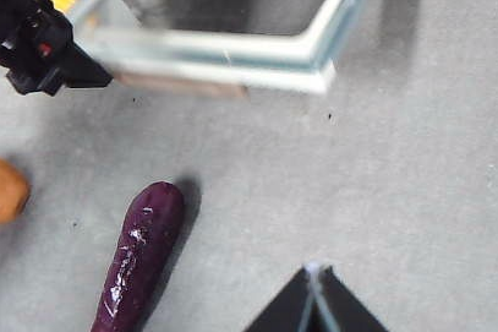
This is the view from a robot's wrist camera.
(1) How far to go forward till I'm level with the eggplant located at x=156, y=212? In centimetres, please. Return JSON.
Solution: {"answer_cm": 30.9}
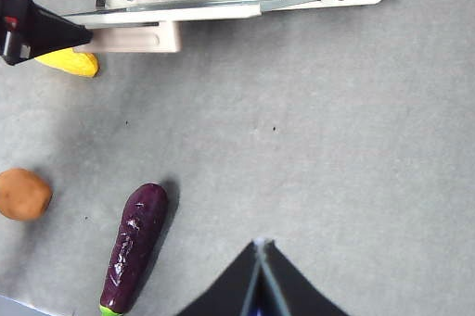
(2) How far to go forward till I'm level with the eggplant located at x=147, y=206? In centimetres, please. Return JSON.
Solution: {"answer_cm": 30.9}
